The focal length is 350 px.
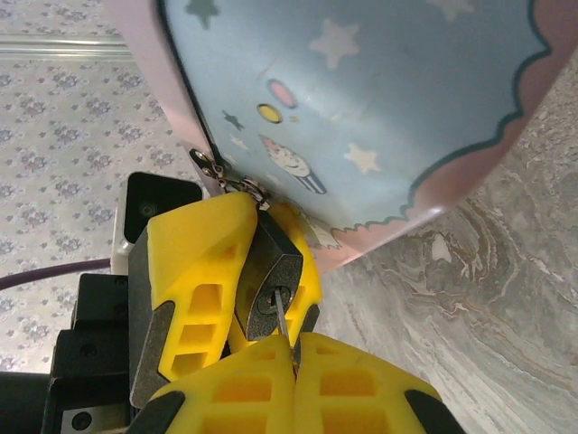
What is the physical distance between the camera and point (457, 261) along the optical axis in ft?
0.680

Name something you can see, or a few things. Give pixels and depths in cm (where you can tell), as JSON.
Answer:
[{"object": "padlock", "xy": [270, 270], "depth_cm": 10.2}, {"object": "key", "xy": [283, 323]}]

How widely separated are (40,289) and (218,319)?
2.611 ft

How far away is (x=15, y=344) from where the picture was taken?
712 mm

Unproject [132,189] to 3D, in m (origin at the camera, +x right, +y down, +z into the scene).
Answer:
(-0.081, -0.014, 0.180)

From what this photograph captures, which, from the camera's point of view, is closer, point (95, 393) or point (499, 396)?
point (95, 393)

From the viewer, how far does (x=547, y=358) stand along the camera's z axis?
0.484 ft

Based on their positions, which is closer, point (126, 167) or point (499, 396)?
point (499, 396)

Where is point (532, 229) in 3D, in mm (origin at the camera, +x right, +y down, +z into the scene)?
(106, 5, 152)

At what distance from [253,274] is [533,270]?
126 millimetres

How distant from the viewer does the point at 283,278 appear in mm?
105

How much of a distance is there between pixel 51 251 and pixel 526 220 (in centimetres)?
83.4

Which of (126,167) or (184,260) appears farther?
(126,167)

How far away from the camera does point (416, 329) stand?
0.855ft

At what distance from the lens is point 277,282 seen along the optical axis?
0.347ft

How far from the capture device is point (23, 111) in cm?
73.6

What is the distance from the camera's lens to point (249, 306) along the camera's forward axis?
108 mm

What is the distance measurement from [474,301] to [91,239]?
755 mm
